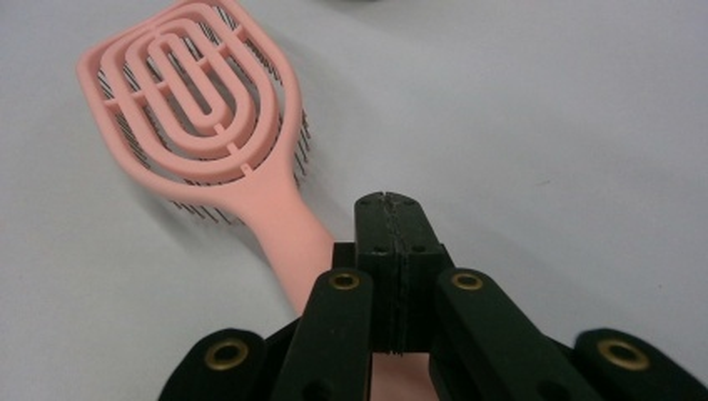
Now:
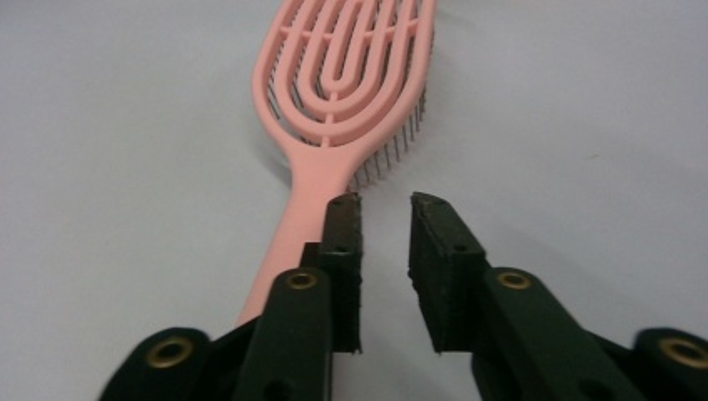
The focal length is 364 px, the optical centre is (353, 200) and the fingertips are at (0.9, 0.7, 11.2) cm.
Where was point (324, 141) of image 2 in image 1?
[245, 168]
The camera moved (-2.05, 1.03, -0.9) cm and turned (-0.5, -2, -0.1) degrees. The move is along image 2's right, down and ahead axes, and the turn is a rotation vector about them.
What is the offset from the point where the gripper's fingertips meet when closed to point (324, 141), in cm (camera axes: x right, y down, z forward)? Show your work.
In image 1: (245, 168)
Lens distortion: small
Without the rotation = (245, 168) rotated by (0.5, 2, 0.1) degrees = (259, 165)
Parallax in x = 259 - 324 = -65 px
Pixels from centre = 259 - 353 = -94 px
Depth = (focal length * move right - pixels from centre * move ahead) / parallax = (364 * (-2.05) - (-94) * (-0.9)) / (-65) = (-746.2 - 84.6) / (-65) = -830.8 / (-65) = 12.8 cm
Right of the camera = (x - centre x) * depth / focal length = (324 - 353) * 12.8 / 364 = -1.0 cm
Down from the camera = (y - centre y) * depth / focal length = (141 - 200) * 12.8 / 364 = -2.1 cm
From the fingertips = (right, down, depth) - fingertips = (-1.0, -2.1, 12.8) - (0.9, 0.7, 11.2) = (-1.9, -2.8, 1.6) cm
If I closed now, would that point be between the fingertips? no
